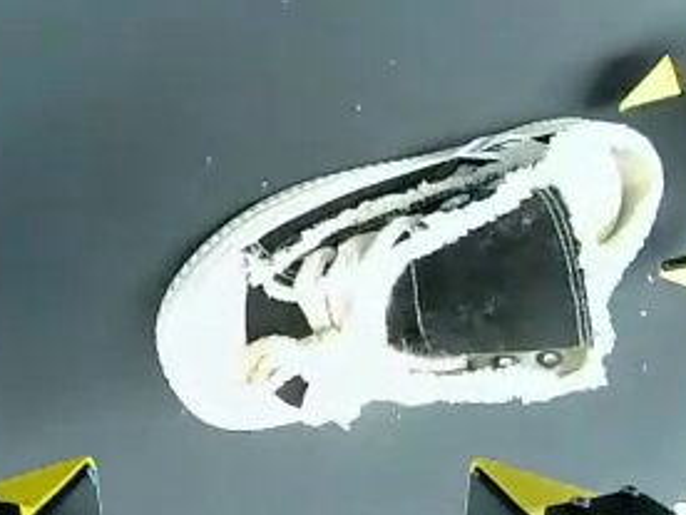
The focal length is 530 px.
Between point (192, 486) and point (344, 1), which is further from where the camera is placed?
point (192, 486)

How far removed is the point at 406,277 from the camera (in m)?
0.184

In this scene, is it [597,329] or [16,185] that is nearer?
[597,329]

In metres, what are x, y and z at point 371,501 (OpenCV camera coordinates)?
(0.020, 0.145, 0.290)

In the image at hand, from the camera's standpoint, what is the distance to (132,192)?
0.241 meters

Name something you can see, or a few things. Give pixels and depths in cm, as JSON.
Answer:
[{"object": "shoe", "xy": [418, 299], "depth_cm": 18.5}]

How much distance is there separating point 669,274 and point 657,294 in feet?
0.248

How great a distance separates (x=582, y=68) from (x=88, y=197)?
0.919 ft

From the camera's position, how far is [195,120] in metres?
0.241

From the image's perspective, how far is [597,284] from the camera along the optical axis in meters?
0.164

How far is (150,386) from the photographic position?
257 mm

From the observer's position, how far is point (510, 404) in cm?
29.4

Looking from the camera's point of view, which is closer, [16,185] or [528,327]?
[528,327]

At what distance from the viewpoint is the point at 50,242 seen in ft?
0.780

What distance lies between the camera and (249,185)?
0.250m

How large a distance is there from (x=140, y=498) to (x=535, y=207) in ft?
0.851

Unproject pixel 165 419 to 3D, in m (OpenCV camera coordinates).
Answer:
(-0.095, 0.087, 0.262)
